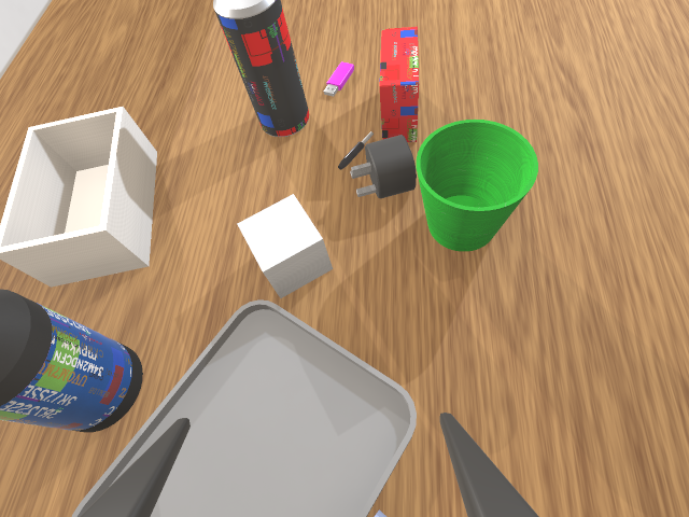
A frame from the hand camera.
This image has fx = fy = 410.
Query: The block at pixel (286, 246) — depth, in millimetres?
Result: The block at pixel (286, 246) sits about 308 mm away.
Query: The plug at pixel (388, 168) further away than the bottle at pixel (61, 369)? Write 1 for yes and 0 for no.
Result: 1
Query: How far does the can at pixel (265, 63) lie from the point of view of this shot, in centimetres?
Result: About 35.1 cm from the camera.
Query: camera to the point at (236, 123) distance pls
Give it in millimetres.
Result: Close to 450 mm.
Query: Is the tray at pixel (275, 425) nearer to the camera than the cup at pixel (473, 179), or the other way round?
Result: The tray sits closer.
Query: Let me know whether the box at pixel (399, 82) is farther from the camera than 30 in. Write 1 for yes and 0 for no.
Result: 0
